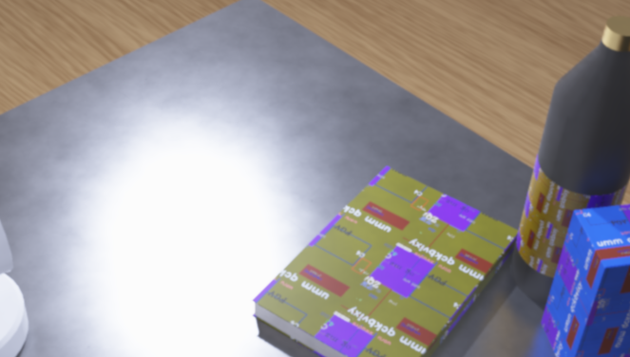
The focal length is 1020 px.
Seen from the camera, the box seen at column 622, row 287 lies at a depth of 34.7 in.
From the box seen at column 622, row 287 to the book seen at column 386, row 280 it is 9.4 in.
The spot at pixel column 623, row 275 and the spot at pixel column 447, row 282 are 7.9 in apart.
